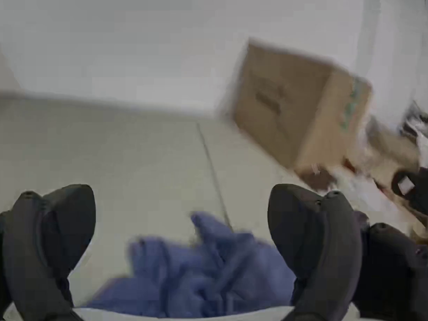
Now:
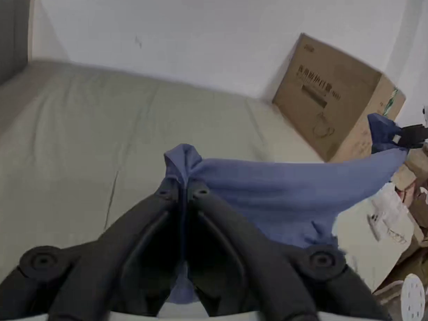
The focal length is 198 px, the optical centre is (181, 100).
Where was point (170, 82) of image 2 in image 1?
[120, 106]
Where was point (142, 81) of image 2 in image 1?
[92, 107]
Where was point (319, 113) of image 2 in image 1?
[275, 119]
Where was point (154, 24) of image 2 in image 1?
[97, 51]
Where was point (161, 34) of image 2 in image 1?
[104, 60]
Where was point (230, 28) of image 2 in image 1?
[172, 47]
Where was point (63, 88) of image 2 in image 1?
[15, 117]
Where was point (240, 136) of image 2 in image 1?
[186, 152]
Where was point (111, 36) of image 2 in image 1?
[59, 66]
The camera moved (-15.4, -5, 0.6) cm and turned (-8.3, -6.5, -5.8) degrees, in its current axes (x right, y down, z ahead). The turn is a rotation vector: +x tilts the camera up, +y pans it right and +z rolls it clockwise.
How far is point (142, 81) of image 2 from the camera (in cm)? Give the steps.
Same point in image 1: (92, 107)
Lens distortion: too large to triangulate
Depth by eye ~ 106.1 cm
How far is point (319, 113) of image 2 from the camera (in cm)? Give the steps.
Same point in image 1: (275, 119)
Lens distortion: too large to triangulate
Depth by eye ~ 85.6 cm
